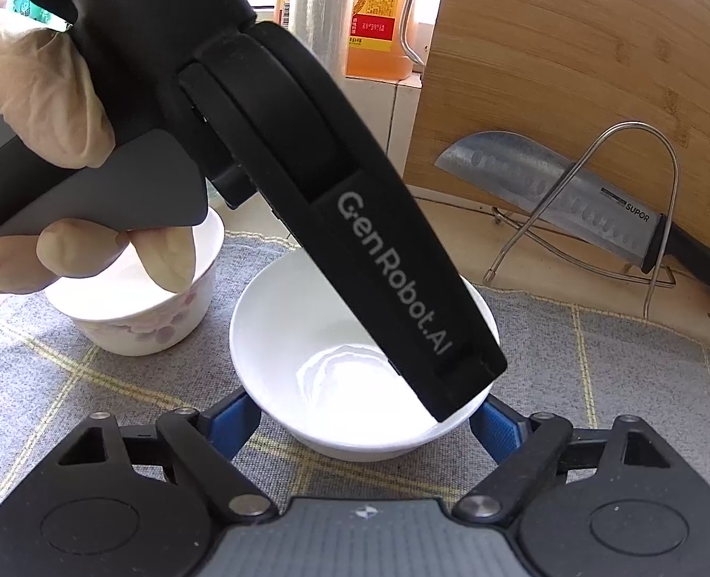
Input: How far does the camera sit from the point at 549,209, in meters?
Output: 0.246m
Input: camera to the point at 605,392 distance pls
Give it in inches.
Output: 8.0in
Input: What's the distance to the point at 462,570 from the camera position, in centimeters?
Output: 3.8cm
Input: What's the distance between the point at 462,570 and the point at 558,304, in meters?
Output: 0.264m
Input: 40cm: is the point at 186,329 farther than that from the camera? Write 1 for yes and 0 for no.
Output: 0
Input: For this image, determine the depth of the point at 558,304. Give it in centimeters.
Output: 26.1cm
